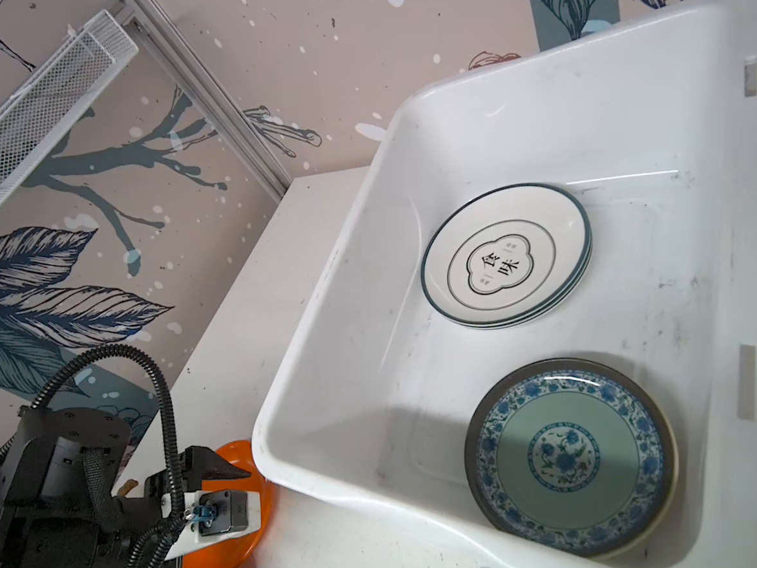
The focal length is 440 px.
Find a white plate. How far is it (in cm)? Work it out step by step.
Position in the image: (508, 250)
Endpoints: (423, 286), (589, 226)
Apparent size = √((589 - 423)² + (286 - 226)²) = 177 px
Physical size ≈ 18.0 cm
Depth = focal length · physical size / apparent size = 440 · 18.0 / 177 = 44.7 cm
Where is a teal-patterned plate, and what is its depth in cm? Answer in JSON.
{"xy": [572, 452], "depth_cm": 34.9}
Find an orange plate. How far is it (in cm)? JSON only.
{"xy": [210, 563], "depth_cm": 44.1}
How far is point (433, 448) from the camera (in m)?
0.43
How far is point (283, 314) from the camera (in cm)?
66.5
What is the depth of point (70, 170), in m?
0.64
